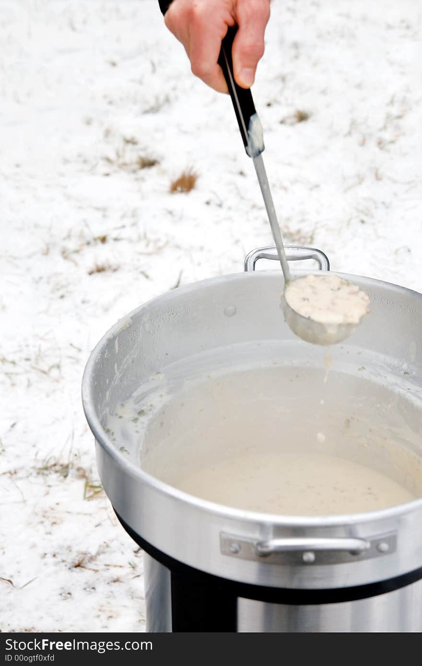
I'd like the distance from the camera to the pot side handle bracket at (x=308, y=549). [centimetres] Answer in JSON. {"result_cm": 99.3}
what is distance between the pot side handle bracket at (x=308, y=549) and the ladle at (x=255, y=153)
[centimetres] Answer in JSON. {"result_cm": 40.9}
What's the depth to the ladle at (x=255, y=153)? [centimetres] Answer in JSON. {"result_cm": 118.1}
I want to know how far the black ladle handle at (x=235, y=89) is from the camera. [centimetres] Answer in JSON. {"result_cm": 119.6}
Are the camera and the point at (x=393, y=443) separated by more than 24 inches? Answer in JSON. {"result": true}
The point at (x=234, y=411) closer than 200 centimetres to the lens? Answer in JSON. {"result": true}
